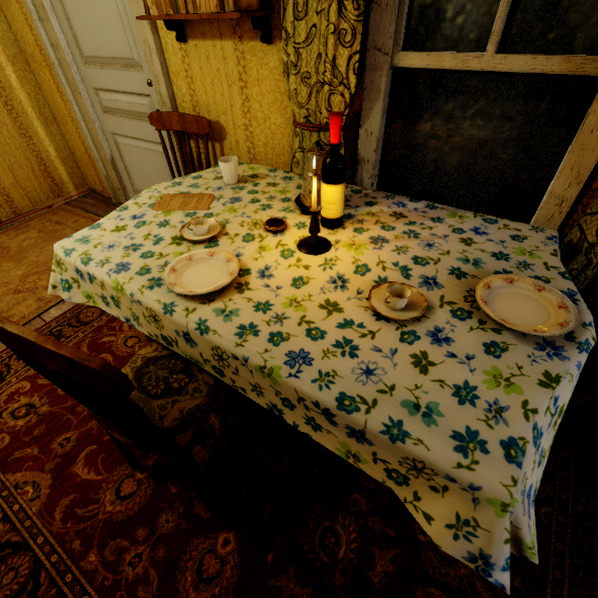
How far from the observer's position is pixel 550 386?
897mm

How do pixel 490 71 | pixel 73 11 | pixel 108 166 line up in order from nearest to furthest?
pixel 490 71, pixel 73 11, pixel 108 166

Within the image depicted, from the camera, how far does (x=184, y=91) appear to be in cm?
236

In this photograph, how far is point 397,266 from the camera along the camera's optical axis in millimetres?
1312

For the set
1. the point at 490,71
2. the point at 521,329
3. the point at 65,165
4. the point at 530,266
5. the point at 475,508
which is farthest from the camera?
the point at 65,165

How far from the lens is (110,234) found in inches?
61.9

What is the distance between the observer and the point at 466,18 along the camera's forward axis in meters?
1.40

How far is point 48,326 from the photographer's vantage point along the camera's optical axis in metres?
2.33

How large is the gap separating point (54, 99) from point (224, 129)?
2361mm

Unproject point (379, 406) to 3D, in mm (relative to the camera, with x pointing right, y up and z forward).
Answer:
(216, -288, 862)

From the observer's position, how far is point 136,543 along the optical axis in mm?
1348

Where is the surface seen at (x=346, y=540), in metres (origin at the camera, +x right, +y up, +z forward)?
(0.20, -1.02, 1.34)

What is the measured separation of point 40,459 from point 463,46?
9.23 feet

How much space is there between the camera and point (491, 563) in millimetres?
769

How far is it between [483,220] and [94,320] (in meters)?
2.57

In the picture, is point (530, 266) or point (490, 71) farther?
point (490, 71)

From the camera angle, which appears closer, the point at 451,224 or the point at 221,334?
the point at 221,334

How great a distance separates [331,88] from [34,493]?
7.97 ft

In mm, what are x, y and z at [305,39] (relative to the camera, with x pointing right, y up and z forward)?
(28, 1234, 1578)

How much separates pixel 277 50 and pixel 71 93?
246 cm

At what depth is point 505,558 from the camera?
2.46 feet

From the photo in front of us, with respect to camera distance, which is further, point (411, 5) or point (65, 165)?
point (65, 165)

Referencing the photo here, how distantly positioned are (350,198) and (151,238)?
1039 millimetres
